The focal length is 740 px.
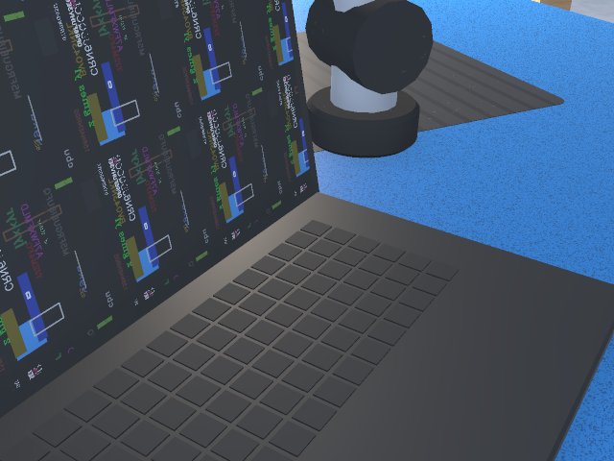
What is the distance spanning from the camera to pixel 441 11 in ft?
3.594

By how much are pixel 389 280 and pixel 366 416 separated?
0.119 m

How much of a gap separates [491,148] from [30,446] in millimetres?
474

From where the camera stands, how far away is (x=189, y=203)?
1.460 feet

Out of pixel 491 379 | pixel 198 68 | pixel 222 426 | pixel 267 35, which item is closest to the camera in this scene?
pixel 222 426

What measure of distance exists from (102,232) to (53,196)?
0.037 m

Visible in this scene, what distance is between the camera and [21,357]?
0.359 m

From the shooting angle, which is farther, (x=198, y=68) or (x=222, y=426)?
(x=198, y=68)

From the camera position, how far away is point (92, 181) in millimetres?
382

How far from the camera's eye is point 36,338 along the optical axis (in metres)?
0.366

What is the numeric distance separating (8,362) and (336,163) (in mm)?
348

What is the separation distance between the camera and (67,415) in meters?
0.357

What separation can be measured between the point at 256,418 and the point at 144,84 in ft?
0.617

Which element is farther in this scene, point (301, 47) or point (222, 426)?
point (301, 47)

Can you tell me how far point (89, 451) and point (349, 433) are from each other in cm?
12.0

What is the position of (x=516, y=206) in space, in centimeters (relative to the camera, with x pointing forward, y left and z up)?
(57.3, -16.2, 1.8)

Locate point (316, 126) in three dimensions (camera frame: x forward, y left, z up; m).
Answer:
(0.649, -0.008, 0.091)

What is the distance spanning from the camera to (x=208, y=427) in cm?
35.0

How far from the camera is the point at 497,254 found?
0.489 metres

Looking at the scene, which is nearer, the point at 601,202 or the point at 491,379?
the point at 491,379

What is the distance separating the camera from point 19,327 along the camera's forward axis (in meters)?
0.356

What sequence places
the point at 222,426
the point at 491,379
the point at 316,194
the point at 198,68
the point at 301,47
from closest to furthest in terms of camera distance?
the point at 222,426
the point at 491,379
the point at 198,68
the point at 316,194
the point at 301,47

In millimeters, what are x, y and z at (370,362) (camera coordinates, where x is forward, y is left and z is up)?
(393, -34, -70)
